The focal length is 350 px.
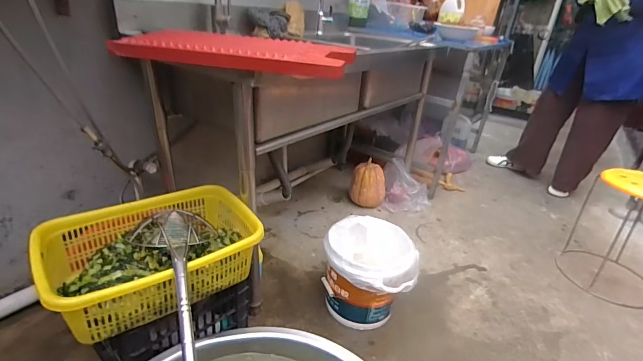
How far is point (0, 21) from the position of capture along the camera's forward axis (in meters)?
0.694

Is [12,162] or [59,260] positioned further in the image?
[12,162]

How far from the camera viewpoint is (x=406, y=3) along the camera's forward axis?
1.922 metres

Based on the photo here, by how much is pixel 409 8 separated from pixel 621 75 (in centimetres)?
105.1

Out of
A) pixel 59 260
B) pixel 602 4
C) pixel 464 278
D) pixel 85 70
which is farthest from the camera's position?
pixel 602 4

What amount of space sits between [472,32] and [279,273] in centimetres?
143.8

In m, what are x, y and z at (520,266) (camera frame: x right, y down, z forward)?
(0.792, 0.343, 1.404)

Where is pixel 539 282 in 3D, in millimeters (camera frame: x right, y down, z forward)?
(811, 382, 1317)

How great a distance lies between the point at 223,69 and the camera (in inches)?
30.08

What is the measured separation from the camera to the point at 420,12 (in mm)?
2036

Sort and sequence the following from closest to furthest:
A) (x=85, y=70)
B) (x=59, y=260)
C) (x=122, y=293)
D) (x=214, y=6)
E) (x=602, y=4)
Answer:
(x=122, y=293) → (x=59, y=260) → (x=85, y=70) → (x=214, y=6) → (x=602, y=4)

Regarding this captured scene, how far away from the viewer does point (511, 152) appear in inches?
90.52

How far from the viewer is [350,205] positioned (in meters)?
1.724

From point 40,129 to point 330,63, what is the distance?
843 mm

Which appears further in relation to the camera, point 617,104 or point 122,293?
point 617,104

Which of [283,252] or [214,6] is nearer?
[214,6]

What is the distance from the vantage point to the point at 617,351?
42.59 inches

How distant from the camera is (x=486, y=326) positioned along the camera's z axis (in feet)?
3.695

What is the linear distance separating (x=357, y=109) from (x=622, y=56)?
1319mm

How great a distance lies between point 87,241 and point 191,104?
47.1cm

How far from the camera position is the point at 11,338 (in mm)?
962

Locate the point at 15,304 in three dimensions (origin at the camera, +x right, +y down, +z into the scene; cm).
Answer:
(-90.3, 36.6, 104.4)

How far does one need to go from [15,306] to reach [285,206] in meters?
0.999
